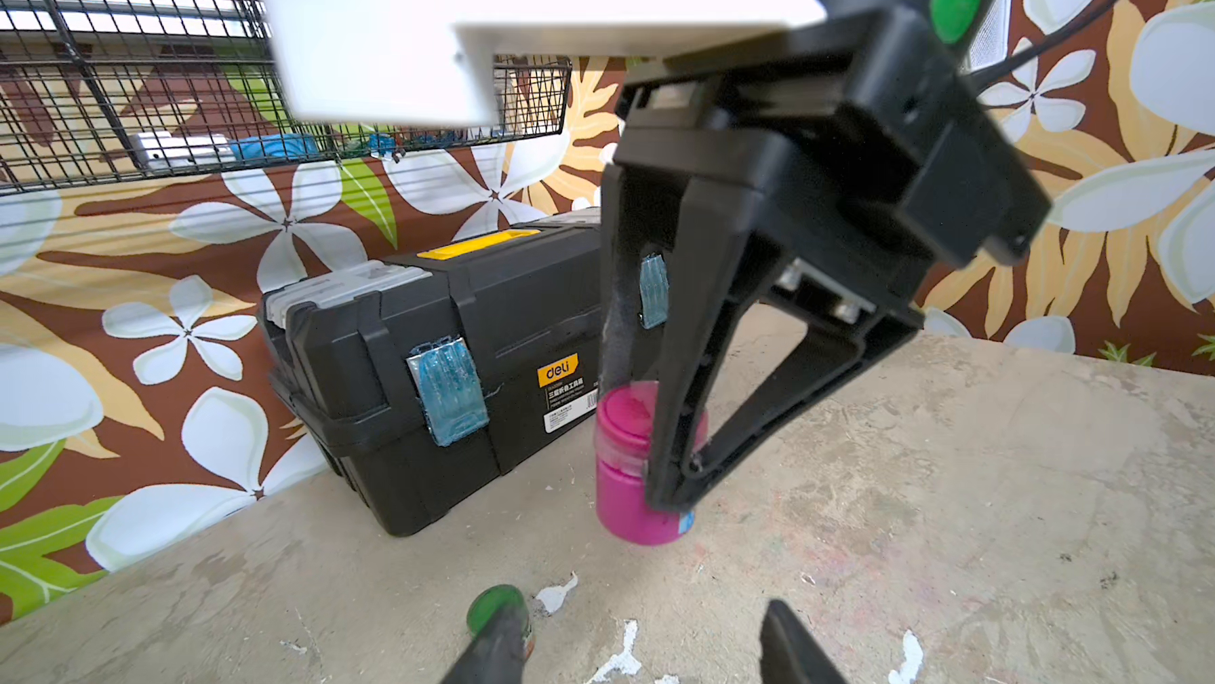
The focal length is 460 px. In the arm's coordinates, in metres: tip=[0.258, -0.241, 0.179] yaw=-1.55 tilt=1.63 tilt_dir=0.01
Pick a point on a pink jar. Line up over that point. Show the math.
Pink jar: pixel (623, 490)
Where the gripper would land: below the picture
Gap right in the picture ≈ -0.006 m
Gap up in the picture ≈ 0.038 m
Picture right, in the arm's axes = (cos(yaw), sin(yaw)) = (cos(-1.55), sin(-1.55)) = (0.021, -1.000)
Picture up, in the arm's axes = (-sin(yaw), cos(yaw)) = (1.000, 0.021)
Move = gap right * picture right + gap up * picture up = -0.006 * (0.021, -1.000) + 0.038 * (1.000, 0.021) = (0.038, 0.007) m
Goal = tip + move = (0.258, -0.241) + (0.038, 0.007) = (0.296, -0.234) m
Length of the move = sqrt(0.038^2 + 0.007^2) = 0.039 m
Lined up already (within 0.02 m)? 0.039 >= 0.02, so no
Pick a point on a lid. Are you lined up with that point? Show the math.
Lid: pixel (626, 408)
Where the gripper would land: below the picture
Gap right in the picture ≈ -0.003 m
Gap up in the picture ≈ 0.050 m
Picture right, in the arm's axes = (cos(yaw), sin(yaw)) = (cos(-1.55), sin(-1.55)) = (0.021, -1.000)
Picture up, in the arm's axes = (-sin(yaw), cos(yaw)) = (1.000, 0.021)
Move = gap right * picture right + gap up * picture up = -0.003 * (0.021, -1.000) + 0.050 * (1.000, 0.021) = (0.050, 0.004) m
Goal = tip + move = (0.258, -0.241) + (0.050, 0.004) = (0.308, -0.237) m
Length of the move = sqrt(0.050^2 + 0.004^2) = 0.050 m
Lined up (within 0.02 m)? 0.050 >= 0.02, so no
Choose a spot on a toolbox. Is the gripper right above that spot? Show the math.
Toolbox: pixel (451, 362)
Where the gripper would land: below the picture
Gap right in the picture ≈ -0.157 m
Gap up in the picture ≈ 0.262 m
Picture right, in the arm's axes = (cos(yaw), sin(yaw)) = (cos(-1.55), sin(-1.55)) = (0.021, -1.000)
Picture up, in the arm's axes = (-sin(yaw), cos(yaw)) = (1.000, 0.021)
Move = gap right * picture right + gap up * picture up = -0.157 * (0.021, -1.000) + 0.262 * (1.000, 0.021) = (0.259, 0.163) m
Goal = tip + move = (0.258, -0.241) + (0.259, 0.163) = (0.517, -0.078) m
Length of the move = sqrt(0.259^2 + 0.163^2) = 0.306 m
Lined up (within 0.02 m)? 0.306 >= 0.02, so no
